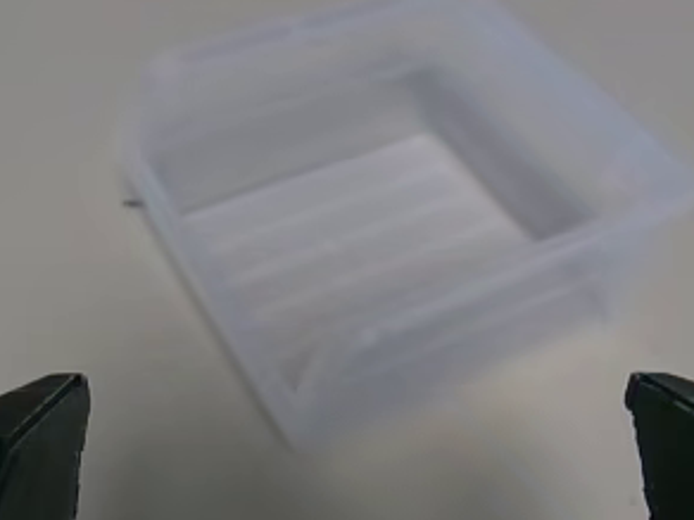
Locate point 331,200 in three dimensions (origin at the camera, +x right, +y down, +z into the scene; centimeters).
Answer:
(-0.4, -1.5, 24.1)

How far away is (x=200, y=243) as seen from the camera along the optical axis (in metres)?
0.218

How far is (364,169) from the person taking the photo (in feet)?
0.819

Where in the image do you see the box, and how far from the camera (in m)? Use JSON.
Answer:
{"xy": [405, 238], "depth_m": 0.234}

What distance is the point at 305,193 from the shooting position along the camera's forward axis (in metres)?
0.243

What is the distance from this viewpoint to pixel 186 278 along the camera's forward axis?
0.721 ft

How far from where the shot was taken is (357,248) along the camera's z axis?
231mm

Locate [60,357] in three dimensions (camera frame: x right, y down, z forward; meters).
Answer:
(-0.063, 0.021, 0.202)

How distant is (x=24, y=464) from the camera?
0.309 ft

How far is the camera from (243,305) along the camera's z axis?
21.0 centimetres

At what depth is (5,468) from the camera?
9.0 centimetres
